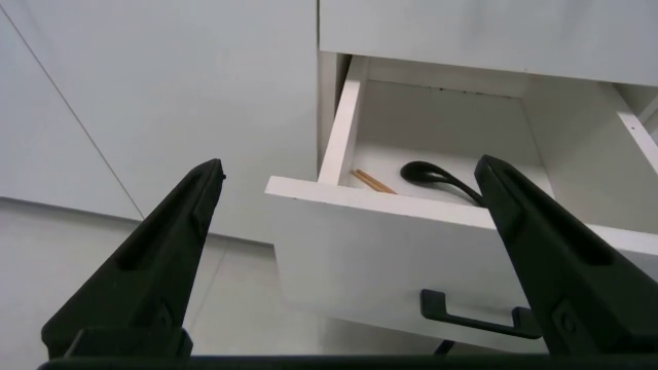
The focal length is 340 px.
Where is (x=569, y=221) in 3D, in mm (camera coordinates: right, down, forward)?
(65, 9, 90)

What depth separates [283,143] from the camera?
0.44m

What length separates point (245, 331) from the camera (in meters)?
0.65

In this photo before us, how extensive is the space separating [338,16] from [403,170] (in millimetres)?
215

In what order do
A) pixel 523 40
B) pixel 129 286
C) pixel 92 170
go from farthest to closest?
pixel 92 170 > pixel 523 40 > pixel 129 286

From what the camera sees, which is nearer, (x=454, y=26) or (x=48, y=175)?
(x=454, y=26)

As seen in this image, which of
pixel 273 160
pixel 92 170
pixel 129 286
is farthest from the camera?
pixel 92 170

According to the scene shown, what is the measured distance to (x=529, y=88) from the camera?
54.1 cm

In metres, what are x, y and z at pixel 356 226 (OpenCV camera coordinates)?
(0.019, 0.025, 0.228)

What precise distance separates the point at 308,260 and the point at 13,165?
0.66 m

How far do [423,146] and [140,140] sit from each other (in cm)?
41.3

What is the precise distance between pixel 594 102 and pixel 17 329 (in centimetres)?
102.0

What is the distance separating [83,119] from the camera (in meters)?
0.48

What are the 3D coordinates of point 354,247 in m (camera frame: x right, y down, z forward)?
(0.019, 0.043, 0.247)

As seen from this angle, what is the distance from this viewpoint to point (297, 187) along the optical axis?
0.735 ft

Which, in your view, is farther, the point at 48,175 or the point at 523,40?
the point at 48,175

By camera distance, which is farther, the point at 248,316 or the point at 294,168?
the point at 248,316

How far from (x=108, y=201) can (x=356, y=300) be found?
566mm

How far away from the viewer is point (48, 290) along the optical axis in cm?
69.7

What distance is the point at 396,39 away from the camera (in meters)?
0.32

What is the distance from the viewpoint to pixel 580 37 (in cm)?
28.6

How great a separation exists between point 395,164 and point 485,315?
9.13 inches

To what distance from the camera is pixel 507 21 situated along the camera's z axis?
0.942 ft
